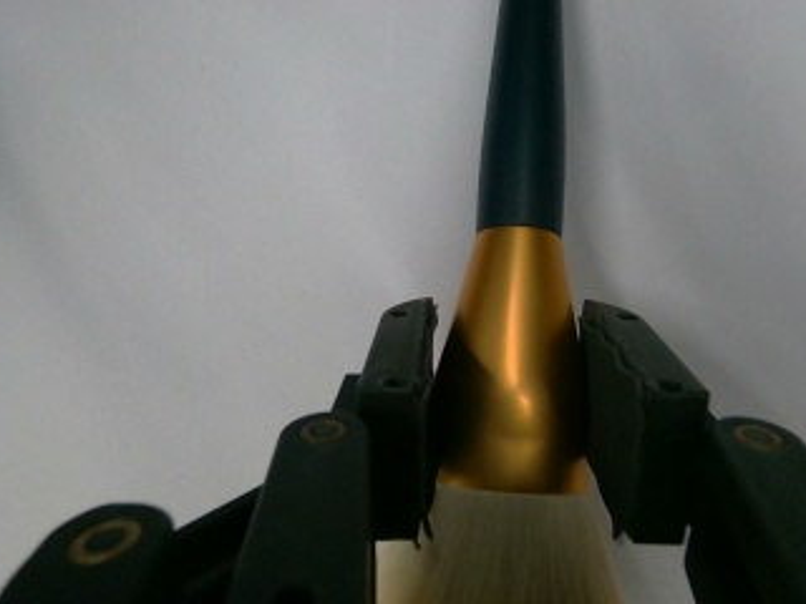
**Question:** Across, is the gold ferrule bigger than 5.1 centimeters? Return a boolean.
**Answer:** false

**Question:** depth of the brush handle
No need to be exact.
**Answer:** about 9 centimeters

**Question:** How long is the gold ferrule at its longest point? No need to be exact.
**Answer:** about 4 centimeters

